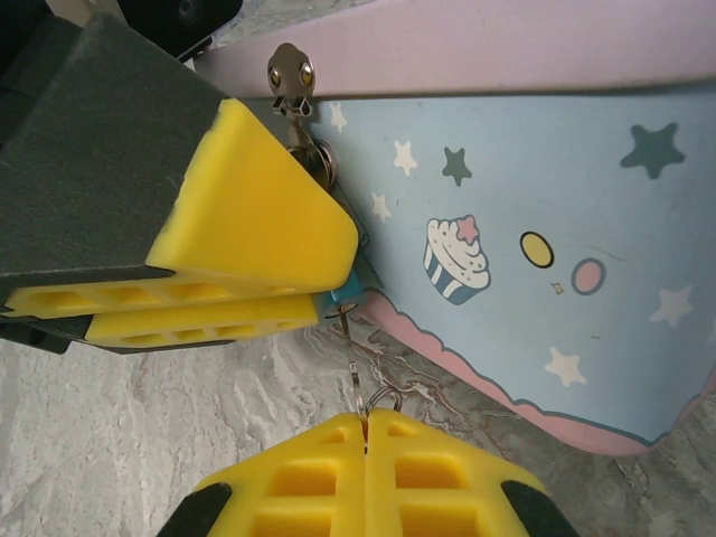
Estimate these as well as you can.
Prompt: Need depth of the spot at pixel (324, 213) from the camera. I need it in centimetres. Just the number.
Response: 9.2

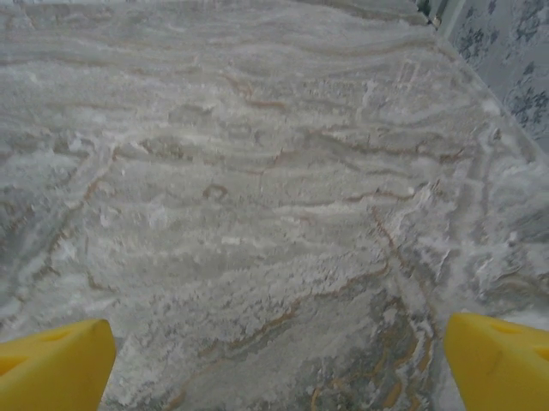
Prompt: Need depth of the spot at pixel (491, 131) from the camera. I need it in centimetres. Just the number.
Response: 24.5

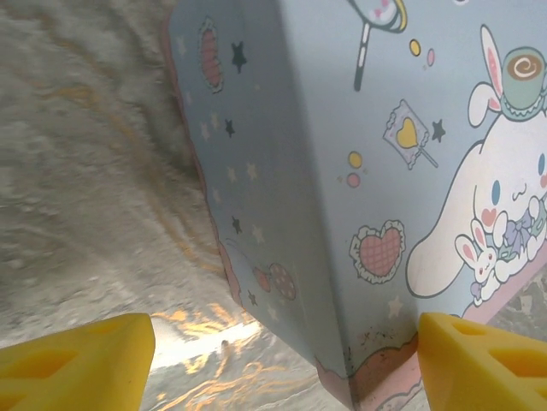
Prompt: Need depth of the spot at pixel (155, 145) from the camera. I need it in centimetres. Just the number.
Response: 11.8

